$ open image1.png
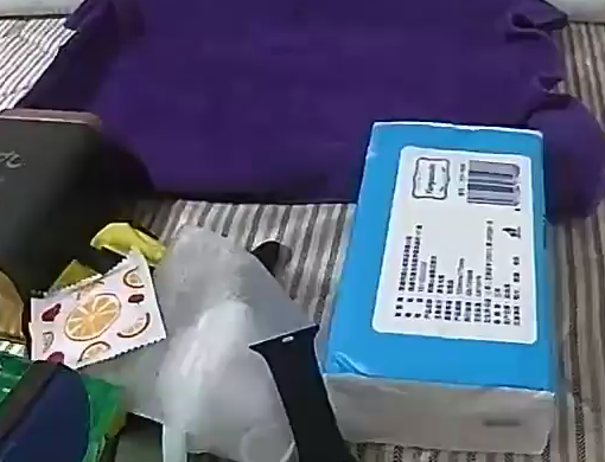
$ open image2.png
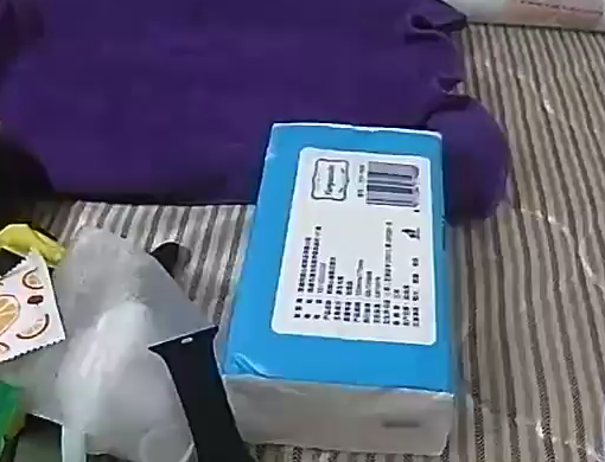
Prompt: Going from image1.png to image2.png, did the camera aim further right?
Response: yes

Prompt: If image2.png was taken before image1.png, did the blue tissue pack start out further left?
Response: yes

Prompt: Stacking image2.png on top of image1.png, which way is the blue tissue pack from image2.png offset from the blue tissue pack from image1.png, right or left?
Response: left

